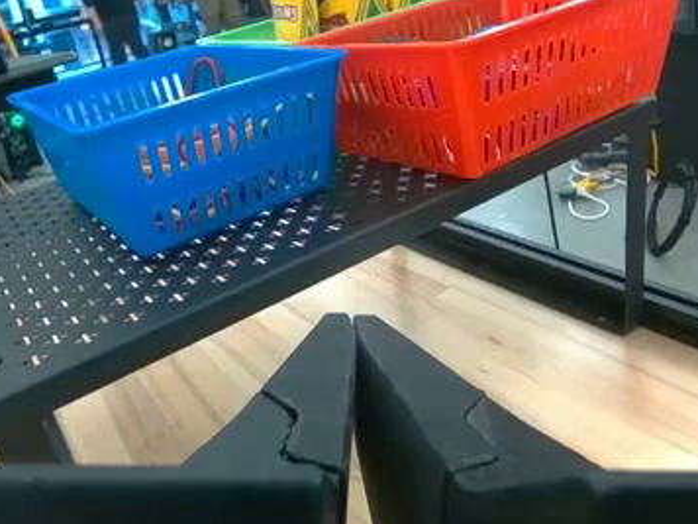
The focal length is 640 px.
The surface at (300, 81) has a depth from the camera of 24 centimetres.
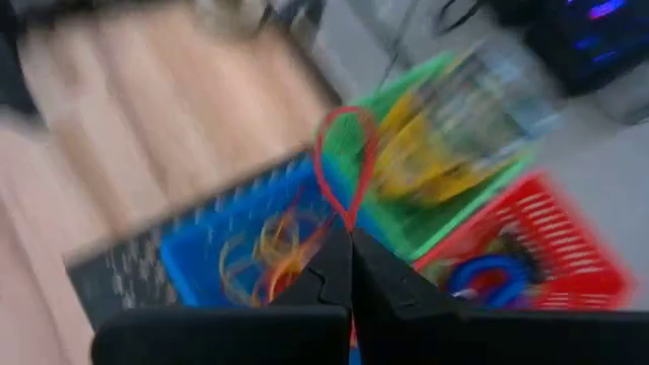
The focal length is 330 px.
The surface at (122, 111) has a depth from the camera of 41 centimetres.
